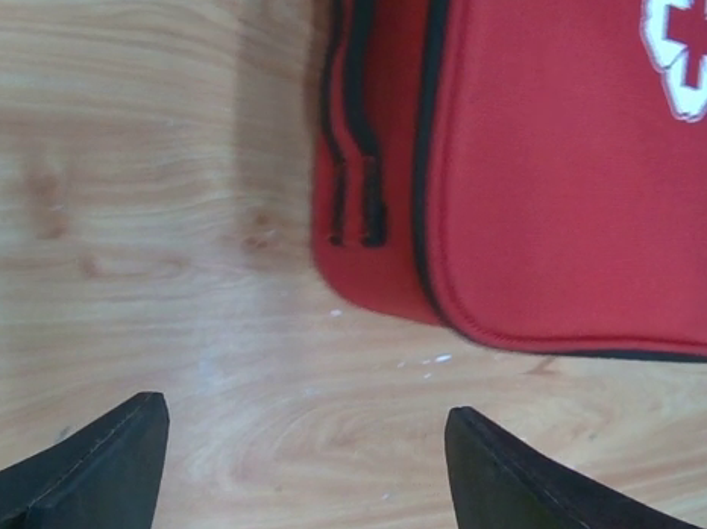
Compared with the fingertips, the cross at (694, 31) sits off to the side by 0.146 meters right.
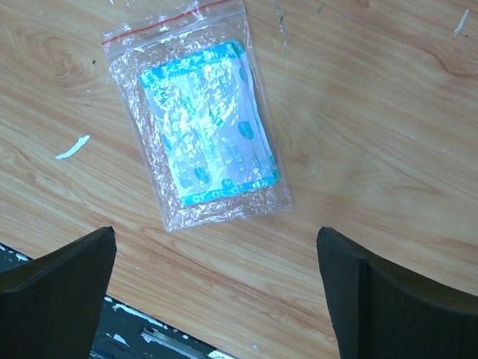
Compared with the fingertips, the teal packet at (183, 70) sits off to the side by 0.022 meters left.
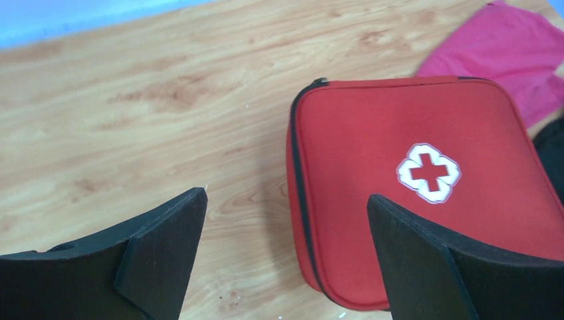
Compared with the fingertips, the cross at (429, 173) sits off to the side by 0.138 meters right.
